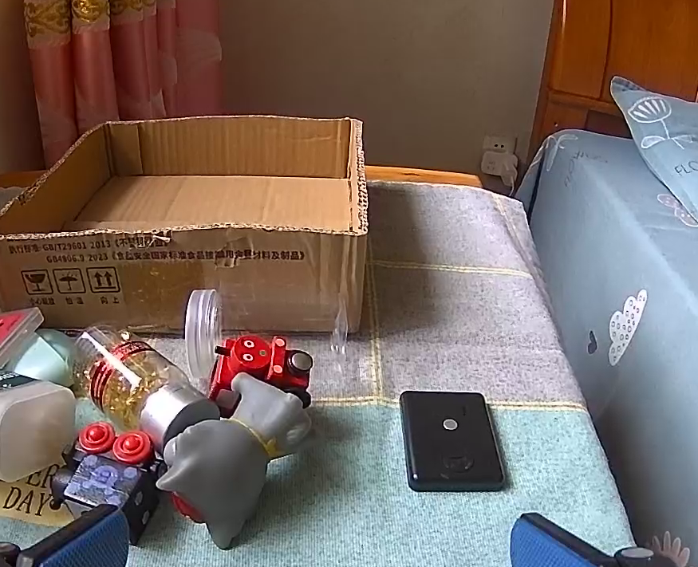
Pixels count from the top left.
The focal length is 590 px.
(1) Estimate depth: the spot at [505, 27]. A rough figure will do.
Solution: 51 in.
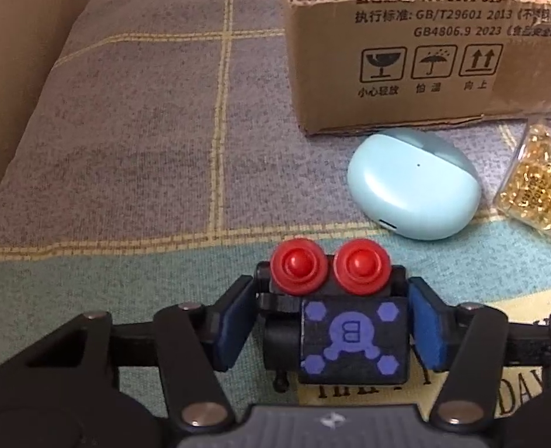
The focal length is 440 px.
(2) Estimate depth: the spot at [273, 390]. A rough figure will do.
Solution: 6 in.
